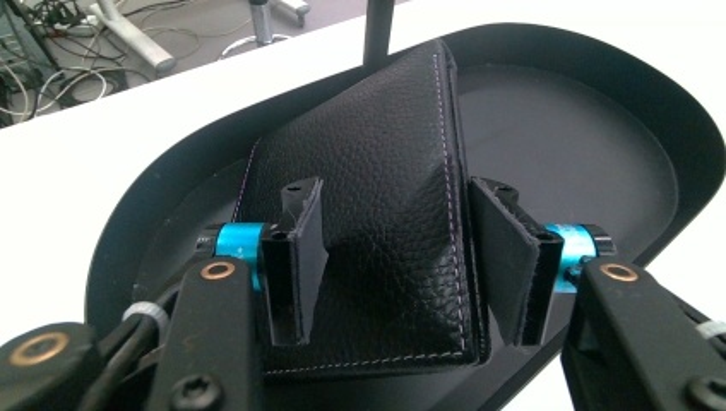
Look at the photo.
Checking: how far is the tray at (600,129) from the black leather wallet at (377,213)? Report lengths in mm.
about 179 mm
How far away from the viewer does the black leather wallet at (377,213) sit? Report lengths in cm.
about 11.7 cm
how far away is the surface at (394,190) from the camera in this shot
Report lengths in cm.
about 12.0 cm
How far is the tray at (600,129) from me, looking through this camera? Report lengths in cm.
about 22.1 cm
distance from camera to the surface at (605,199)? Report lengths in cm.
about 19.0 cm
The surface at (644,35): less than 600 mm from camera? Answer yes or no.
yes
